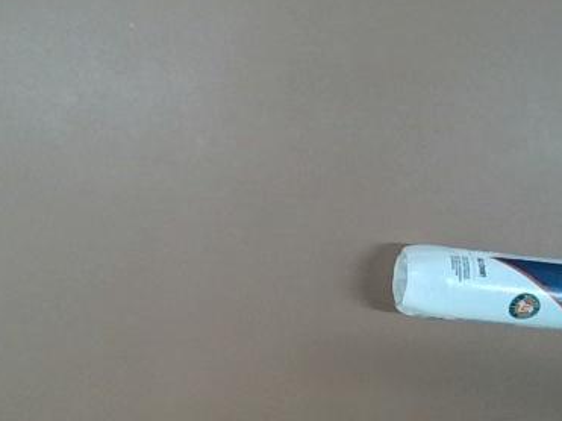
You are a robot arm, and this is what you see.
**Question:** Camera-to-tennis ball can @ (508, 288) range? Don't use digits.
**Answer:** Fifty-seven centimetres.

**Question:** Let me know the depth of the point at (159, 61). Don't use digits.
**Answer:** Sixty-two centimetres.

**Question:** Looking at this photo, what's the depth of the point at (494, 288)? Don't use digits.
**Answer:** Fifty-seven centimetres.

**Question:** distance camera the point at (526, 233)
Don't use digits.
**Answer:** Sixty-four centimetres.

